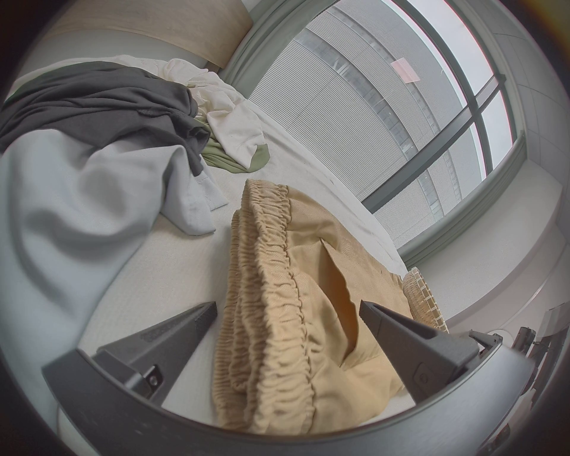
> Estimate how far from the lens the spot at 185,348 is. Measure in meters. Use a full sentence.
The depth of the spot at 185,348 is 0.053 m.
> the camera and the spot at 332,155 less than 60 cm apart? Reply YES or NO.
NO
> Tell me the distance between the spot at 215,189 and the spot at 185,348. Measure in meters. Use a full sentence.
The vector from the spot at 215,189 to the spot at 185,348 has a length of 0.129 m.
